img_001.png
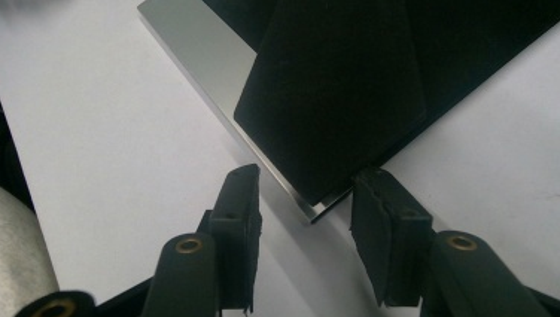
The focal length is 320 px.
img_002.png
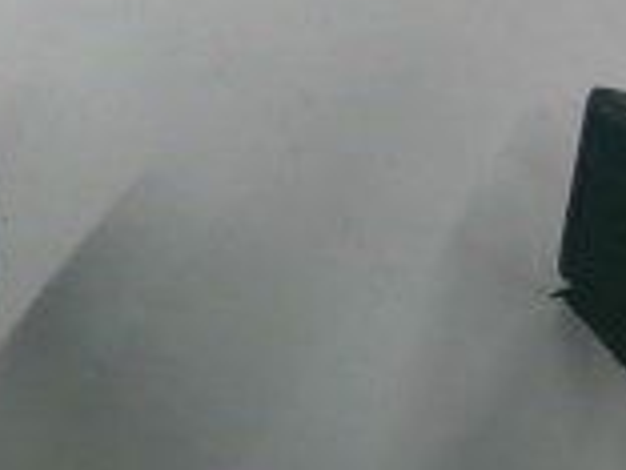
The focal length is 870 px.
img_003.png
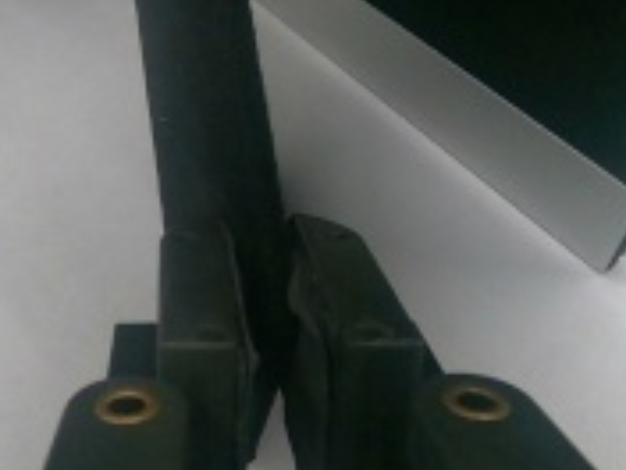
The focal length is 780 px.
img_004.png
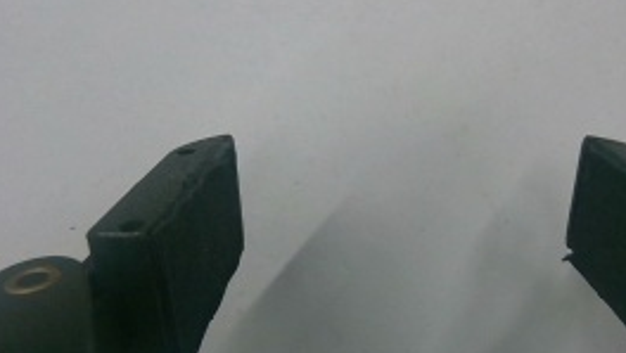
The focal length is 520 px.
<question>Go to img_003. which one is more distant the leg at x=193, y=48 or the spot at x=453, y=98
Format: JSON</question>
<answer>{"result": "spot at x=453, y=98"}</answer>
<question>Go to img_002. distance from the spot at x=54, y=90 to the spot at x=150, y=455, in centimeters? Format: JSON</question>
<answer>{"result_cm": 5.3}</answer>
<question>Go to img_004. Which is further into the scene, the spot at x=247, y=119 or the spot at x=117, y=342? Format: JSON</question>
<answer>{"result": "spot at x=247, y=119"}</answer>
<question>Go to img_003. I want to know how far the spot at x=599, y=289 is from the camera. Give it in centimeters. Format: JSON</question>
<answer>{"result_cm": 14.9}</answer>
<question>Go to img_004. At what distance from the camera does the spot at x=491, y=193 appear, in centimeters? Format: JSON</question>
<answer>{"result_cm": 11.6}</answer>
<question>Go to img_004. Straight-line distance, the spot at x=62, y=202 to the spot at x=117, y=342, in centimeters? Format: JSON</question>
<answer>{"result_cm": 6.8}</answer>
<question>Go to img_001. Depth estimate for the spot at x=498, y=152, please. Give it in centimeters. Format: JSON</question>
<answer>{"result_cm": 11.1}</answer>
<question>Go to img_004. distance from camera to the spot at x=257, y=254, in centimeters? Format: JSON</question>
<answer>{"result_cm": 11.9}</answer>
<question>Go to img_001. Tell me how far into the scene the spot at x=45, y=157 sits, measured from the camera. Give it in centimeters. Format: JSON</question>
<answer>{"result_cm": 16.1}</answer>
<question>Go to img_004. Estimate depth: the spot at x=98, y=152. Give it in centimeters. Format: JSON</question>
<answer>{"result_cm": 14.0}</answer>
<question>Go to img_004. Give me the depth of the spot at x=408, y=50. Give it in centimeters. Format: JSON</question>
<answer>{"result_cm": 14.0}</answer>
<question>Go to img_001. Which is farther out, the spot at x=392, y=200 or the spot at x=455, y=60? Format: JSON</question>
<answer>{"result": "spot at x=455, y=60"}</answer>
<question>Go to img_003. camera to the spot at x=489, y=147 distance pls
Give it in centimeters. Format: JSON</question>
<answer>{"result_cm": 15.3}</answer>
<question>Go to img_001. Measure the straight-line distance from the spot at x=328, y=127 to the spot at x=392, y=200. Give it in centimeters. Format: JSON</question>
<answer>{"result_cm": 3.5}</answer>
